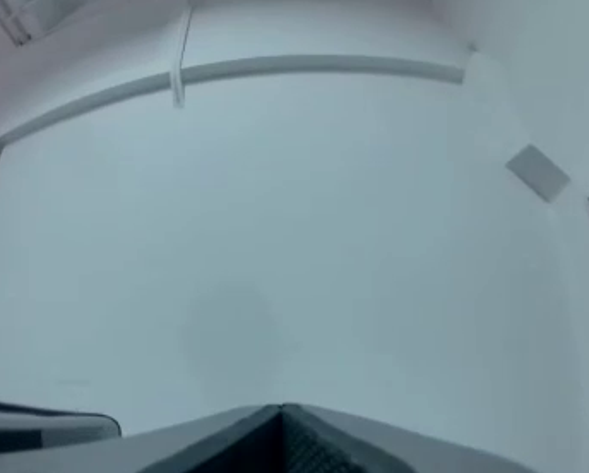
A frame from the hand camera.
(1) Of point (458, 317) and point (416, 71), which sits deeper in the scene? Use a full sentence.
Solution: Of the pair point (458, 317) and point (416, 71), the one farther out is point (416, 71).
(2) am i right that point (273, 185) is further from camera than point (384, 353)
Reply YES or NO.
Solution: YES
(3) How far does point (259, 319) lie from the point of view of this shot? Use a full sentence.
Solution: The distance from the camera to point (259, 319) is 23.9 inches.
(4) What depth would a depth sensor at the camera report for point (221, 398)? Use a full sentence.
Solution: Point (221, 398) has a depth from the camera of 20.7 inches.
